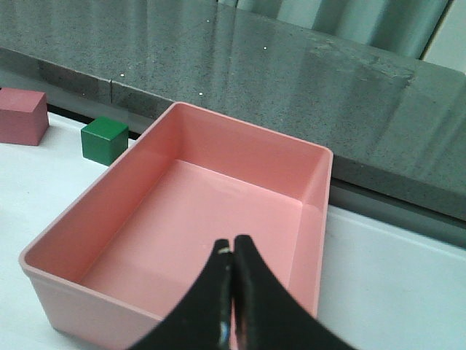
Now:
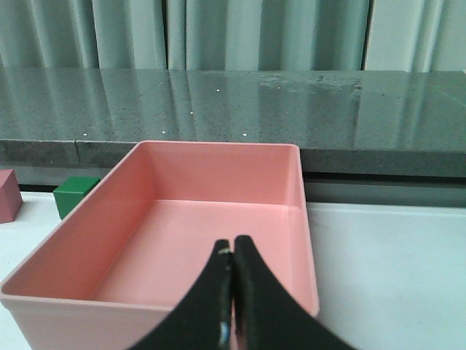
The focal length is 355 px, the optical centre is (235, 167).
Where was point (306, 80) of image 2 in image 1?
[359, 58]
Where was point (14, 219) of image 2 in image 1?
[38, 144]
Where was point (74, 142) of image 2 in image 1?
[110, 82]
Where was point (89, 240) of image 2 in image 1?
[109, 202]
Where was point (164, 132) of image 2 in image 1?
[201, 93]
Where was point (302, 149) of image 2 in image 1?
[335, 156]
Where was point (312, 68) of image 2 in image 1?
[370, 43]
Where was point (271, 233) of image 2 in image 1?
[281, 230]
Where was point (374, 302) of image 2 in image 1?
[359, 332]
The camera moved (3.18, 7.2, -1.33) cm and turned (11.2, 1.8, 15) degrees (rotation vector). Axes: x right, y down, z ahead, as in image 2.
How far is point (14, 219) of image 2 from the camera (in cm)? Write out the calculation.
Match in image 1: (38, 144)
Lens distortion: small
Without the rotation = (38, 144) rotated by (-11.2, -1.8, -15) degrees = (29, 269)
Disparity in y = 269 - 219 = 50 px
Pixels from centre = 269 - 167 = 102 px
Depth = (focal length * move down - pixels from centre * move ahead) / disparity = (355 * 7.2 - 102 * (-1.33)) / 50 = (2556 - (-135.66)) / 50 = 2691.66 / 50 = 53.8 cm
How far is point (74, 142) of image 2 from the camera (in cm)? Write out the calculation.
Match in image 1: (110, 82)
Lens distortion: small
Without the rotation = (110, 82) rotated by (-11.2, -1.8, -15) degrees = (91, 188)
Disparity in y = 188 - 142 = 46 px
Pixels from centre = 188 - 167 = 21 px
Depth = (focal length * move down - pixels from centre * move ahead) / disparity = (355 * 7.2 - 21 * (-1.33)) / 46 = (2556 - (-27.93)) / 46 = 2583.93 / 46 = 56.2 cm
